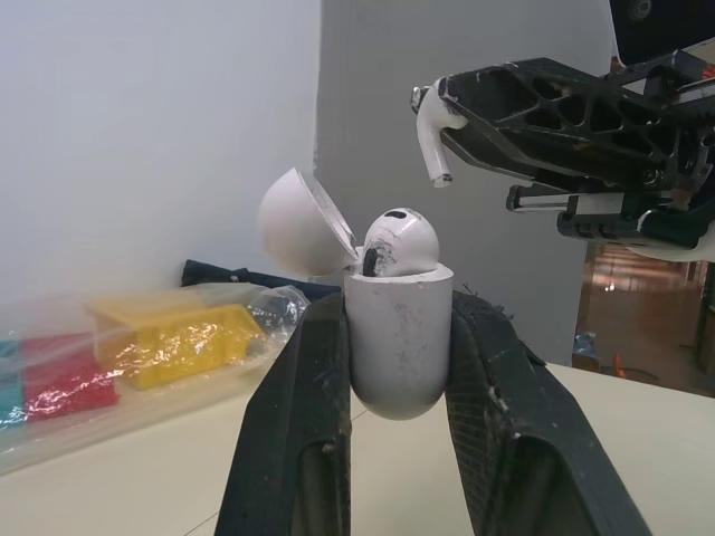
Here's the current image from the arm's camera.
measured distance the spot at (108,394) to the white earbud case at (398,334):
39 cm.
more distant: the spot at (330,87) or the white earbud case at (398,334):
The spot at (330,87).
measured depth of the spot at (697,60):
12 cm.
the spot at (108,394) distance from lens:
38 cm.
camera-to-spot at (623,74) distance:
14 cm.
